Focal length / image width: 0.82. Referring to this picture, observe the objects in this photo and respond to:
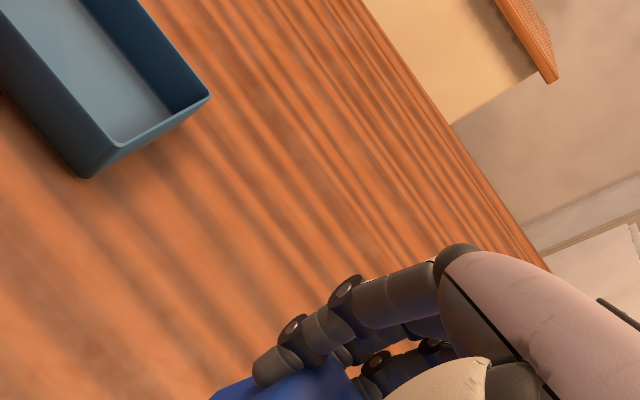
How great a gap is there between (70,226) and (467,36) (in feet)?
5.915

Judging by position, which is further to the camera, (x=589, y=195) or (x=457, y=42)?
(x=589, y=195)

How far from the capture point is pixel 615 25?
3164mm

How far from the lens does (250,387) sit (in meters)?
0.167

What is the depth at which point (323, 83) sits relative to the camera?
29.88 inches

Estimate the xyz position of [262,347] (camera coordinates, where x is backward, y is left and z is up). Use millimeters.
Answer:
(-435, 47, -121)

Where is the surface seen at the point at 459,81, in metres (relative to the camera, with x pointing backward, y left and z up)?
(-1.982, -0.522, 0.443)

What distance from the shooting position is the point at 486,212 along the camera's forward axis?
3.450 feet

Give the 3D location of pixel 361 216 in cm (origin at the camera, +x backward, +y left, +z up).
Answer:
(-66.2, -5.2, -2.1)

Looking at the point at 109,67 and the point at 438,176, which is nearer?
the point at 109,67

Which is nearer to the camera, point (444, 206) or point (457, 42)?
point (444, 206)

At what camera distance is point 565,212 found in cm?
368.9

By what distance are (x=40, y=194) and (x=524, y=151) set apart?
3.700m

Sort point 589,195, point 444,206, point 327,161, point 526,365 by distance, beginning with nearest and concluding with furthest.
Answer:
point 526,365, point 327,161, point 444,206, point 589,195

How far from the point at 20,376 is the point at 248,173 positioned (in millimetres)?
284

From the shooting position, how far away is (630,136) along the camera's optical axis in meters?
3.406

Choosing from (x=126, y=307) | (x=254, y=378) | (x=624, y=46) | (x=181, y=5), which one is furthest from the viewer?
(x=624, y=46)

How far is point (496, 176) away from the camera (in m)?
3.812

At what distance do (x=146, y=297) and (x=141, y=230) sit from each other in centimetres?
5.3

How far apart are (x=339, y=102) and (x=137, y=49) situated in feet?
1.187

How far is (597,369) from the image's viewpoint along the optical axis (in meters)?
0.068

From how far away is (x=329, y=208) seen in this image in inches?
24.15

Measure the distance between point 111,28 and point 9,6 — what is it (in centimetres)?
8.1
